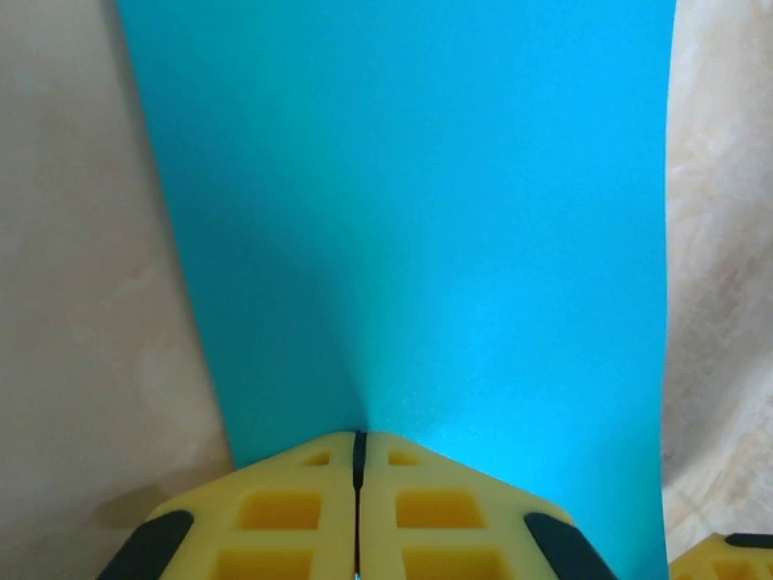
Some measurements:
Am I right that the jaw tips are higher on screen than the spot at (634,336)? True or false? false
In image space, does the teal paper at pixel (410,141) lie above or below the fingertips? above
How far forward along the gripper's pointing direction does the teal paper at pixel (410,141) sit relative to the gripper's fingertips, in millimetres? 6 mm
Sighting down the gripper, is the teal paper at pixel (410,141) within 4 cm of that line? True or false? false
